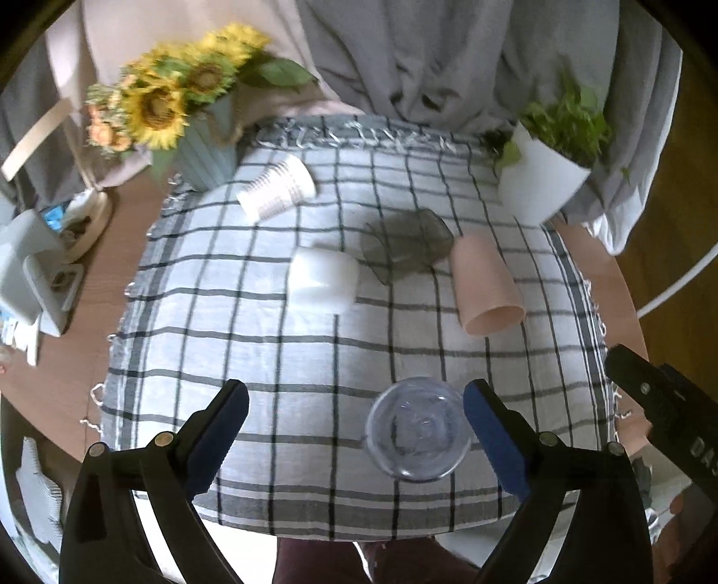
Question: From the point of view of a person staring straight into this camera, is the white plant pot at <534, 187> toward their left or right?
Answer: left

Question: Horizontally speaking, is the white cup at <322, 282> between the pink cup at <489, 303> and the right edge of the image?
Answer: no

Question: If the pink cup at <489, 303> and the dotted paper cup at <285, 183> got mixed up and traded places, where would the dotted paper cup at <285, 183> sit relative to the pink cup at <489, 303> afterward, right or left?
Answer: right

